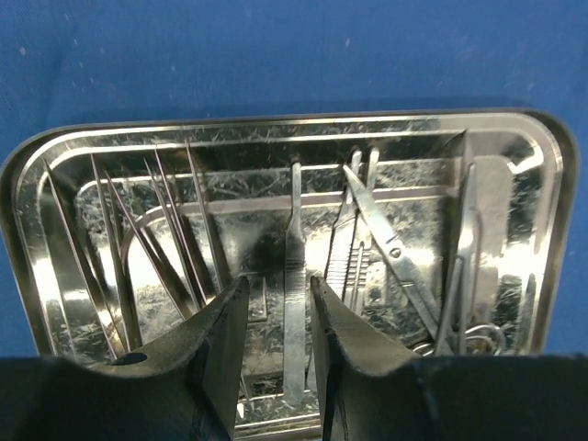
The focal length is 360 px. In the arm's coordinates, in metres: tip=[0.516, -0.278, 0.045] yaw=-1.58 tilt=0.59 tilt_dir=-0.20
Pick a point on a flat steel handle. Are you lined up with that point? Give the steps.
Flat steel handle: at (294, 239)
Spot straight below the gripper: (276, 267)
Gap right in the image ≈ 0.008 m
Gap up in the image ≈ 0.013 m
Image right, in the arm's axes = (cos(yaw), sin(yaw)) = (cos(-1.58), sin(-1.58)) = (-0.009, -1.000)
Image up, in the arm's axes = (-sin(yaw), cos(yaw)) = (1.000, -0.009)
Move = gap right · image right + gap up · image up = 0.008 · (-0.009, -1.000) + 0.013 · (1.000, -0.009) = (0.013, -0.008) m
New position = tip + move = (0.516, -0.278) + (0.013, -0.008) = (0.529, -0.286) m
Length of the move = √(0.013² + (-0.008)²) = 0.015 m
Lined up (within 0.02 m)? 0.015 < 0.02, so yes
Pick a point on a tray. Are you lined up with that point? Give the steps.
Tray: at (276, 124)
Spot straight below the gripper: (276, 267)
Gap right in the image ≈ -0.001 m
Gap up in the image ≈ 0.063 m
Image right, in the arm's axes = (cos(yaw), sin(yaw)) = (cos(-1.58), sin(-1.58)) = (-0.009, -1.000)
Image up, in the arm's axes = (-sin(yaw), cos(yaw)) = (1.000, -0.009)
Move = gap right · image right + gap up · image up = -0.001 · (-0.009, -1.000) + 0.063 · (1.000, -0.009) = (0.063, 0.000) m
New position = tip + move = (0.516, -0.278) + (0.063, 0.000) = (0.579, -0.278) m
Length of the move = √(0.063² + 0.000²) = 0.063 m
Lined up (within 0.02 m)? 0.063 ≥ 0.02, so no
